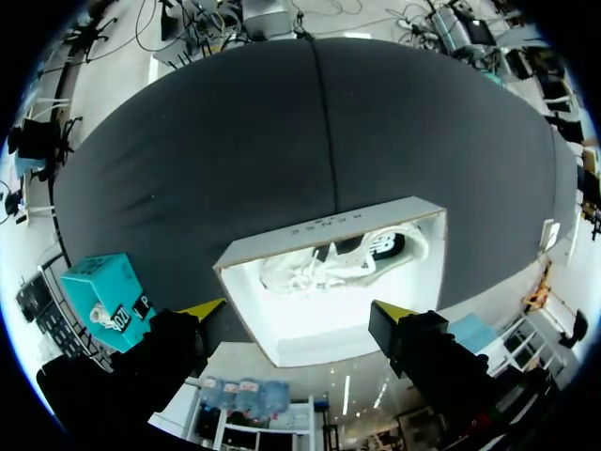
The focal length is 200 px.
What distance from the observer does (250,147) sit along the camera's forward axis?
319 millimetres

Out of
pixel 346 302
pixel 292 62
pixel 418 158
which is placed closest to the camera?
pixel 292 62

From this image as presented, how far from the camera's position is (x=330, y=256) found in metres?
0.28

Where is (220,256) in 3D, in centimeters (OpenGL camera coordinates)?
(-16.9, -5.3, -38.8)

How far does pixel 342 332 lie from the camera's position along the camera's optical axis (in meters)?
0.43

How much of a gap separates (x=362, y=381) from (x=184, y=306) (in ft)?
7.85

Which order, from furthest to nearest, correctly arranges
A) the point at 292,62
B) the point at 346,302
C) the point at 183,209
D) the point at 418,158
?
the point at 346,302 > the point at 183,209 > the point at 418,158 > the point at 292,62

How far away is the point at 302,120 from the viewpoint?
0.998 ft

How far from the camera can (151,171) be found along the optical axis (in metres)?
0.33

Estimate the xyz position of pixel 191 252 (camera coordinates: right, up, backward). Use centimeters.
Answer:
(-24.1, -4.7, -38.6)

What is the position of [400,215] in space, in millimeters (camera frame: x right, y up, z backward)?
(150, 23, -273)

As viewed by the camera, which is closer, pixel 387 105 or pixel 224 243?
pixel 387 105

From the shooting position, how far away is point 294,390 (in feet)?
6.08

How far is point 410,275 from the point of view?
395 millimetres

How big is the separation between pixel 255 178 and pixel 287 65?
0.23 m

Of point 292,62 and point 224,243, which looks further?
point 224,243

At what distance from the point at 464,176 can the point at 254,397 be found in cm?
246.9

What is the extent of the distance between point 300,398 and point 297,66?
305.3 centimetres

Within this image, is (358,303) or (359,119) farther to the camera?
(358,303)

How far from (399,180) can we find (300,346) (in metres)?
0.43

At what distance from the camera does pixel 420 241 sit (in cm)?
26.1

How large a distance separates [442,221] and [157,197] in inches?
21.65

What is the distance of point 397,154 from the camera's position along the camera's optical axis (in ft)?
1.05
